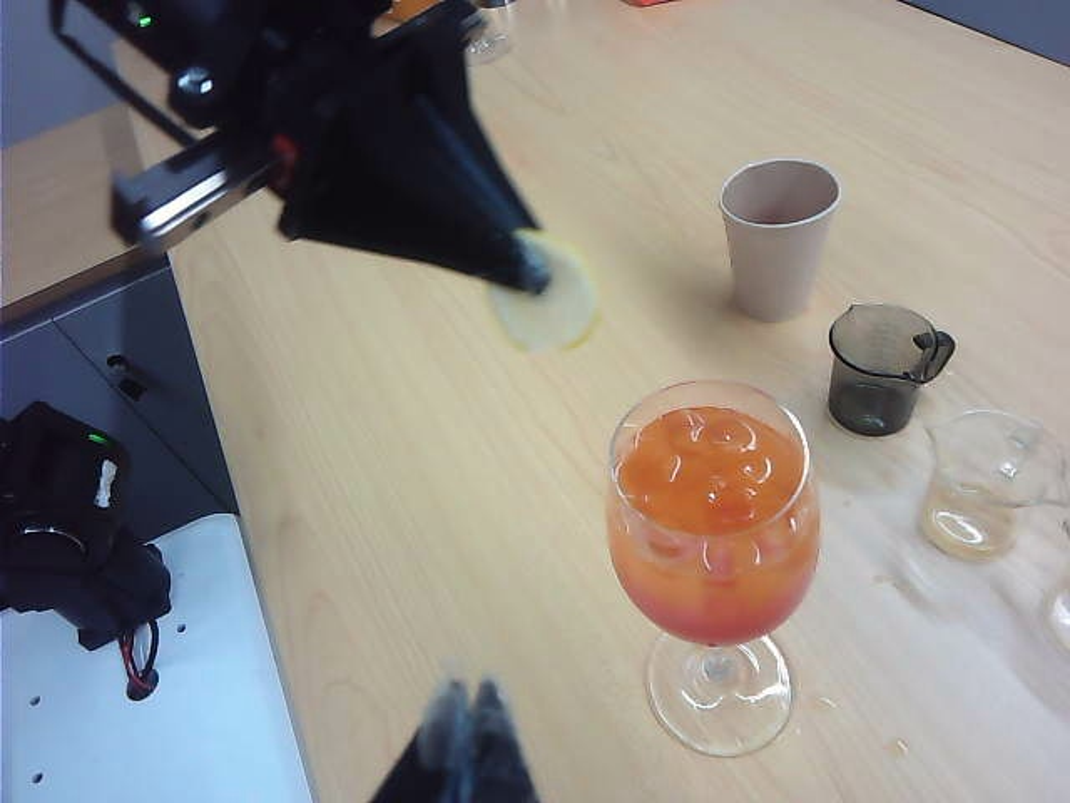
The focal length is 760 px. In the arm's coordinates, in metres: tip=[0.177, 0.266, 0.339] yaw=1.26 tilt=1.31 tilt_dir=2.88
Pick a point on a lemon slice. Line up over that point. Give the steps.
Lemon slice: at (550, 308)
Going straight down, the gripper lands: below the picture
Offset right in the picture: about -0.004 m
Offset up in the picture: about 0.155 m
Picture right, in the arm's axes = (cos(yaw), sin(yaw)) = (cos(1.26), sin(1.26)) = (0.306, 0.952)
Picture up, in the arm's axes = (-sin(yaw), cos(yaw)) = (-0.952, 0.306)
Move = offset right * picture right + offset up * picture up = -0.004 * (0.306, 0.952) + 0.155 * (-0.952, 0.306) = (-0.149, 0.044) m
New position = tip + move = (0.177, 0.266) + (-0.149, 0.044) = (0.028, 0.310) m
Distance to move = sqrt((-0.149)^2 + 0.044^2) = 0.155 m
Already lined up (within 0.02 m)? 0.155 >= 0.02, so no
